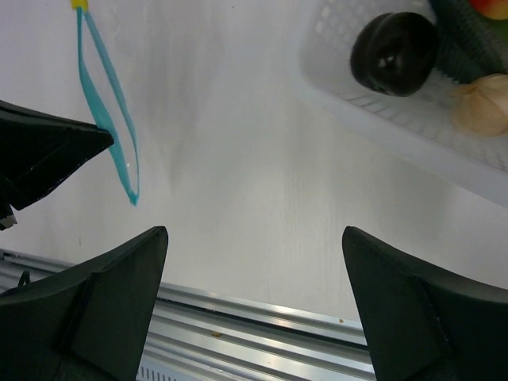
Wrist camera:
| the white basket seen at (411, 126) lateral side relative to the gripper | Right. |
| forward gap from the fingertips along the tool axis to the white basket | 8.7 cm. |
